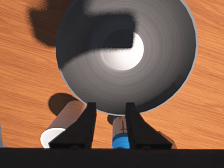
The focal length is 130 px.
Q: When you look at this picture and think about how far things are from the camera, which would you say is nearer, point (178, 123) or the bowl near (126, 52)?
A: The bowl near (126, 52).
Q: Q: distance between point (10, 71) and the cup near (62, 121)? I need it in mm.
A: 168 millimetres.
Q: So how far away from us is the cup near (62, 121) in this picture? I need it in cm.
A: 22.9 centimetres.
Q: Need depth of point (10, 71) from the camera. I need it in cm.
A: 27.3 centimetres.
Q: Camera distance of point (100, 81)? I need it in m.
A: 0.252 metres.
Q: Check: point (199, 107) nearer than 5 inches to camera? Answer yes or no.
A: No.
